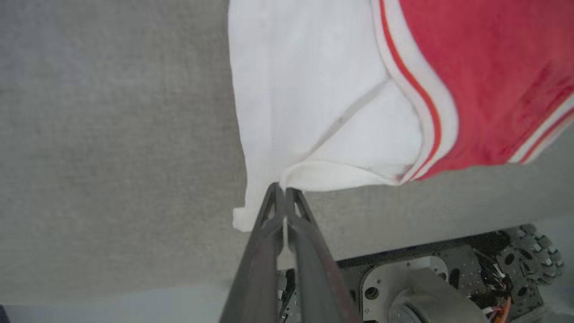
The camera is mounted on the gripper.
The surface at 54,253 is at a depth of 14 centimeters.
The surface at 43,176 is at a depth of 13 centimeters.
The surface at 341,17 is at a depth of 12 centimeters.
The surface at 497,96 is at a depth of 14 centimeters.
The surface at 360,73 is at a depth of 13 centimeters.
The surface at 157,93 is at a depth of 12 centimeters.
